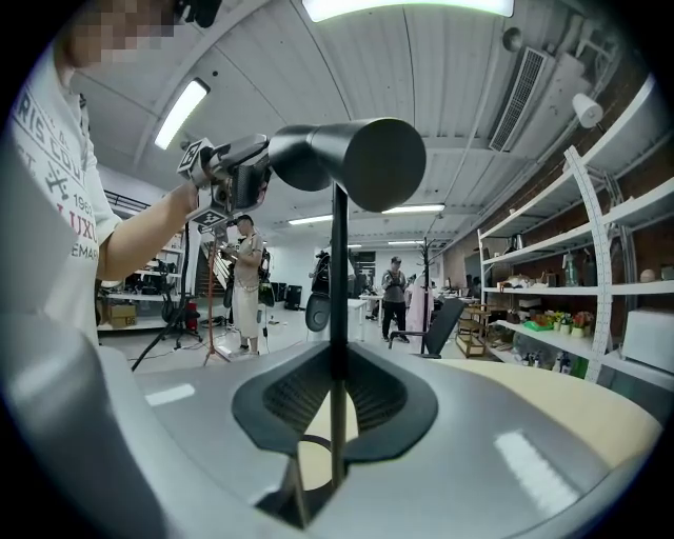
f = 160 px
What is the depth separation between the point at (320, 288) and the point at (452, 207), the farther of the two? Around 1.30 m.
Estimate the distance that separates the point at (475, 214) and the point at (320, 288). Around 3.82 m.
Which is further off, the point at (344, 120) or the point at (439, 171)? The point at (439, 171).
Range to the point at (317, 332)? Around 1.69 m.
